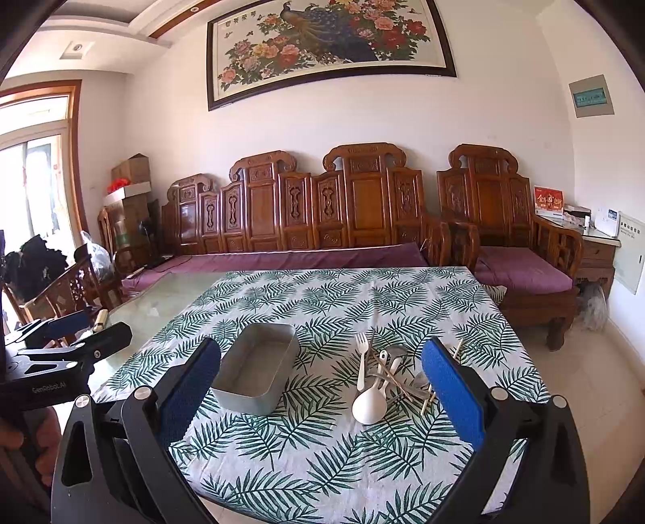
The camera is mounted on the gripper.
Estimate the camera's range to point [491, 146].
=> It's roughly 118.8cm from the lens.
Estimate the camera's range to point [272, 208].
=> It's roughly 161.8cm from the lens.
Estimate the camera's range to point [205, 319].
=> It's roughly 67.6cm from the lens.
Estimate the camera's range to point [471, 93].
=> It's roughly 108.8cm from the lens.
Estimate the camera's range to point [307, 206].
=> It's roughly 156.0cm from the lens.
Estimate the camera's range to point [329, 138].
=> It's roughly 145.1cm from the lens.
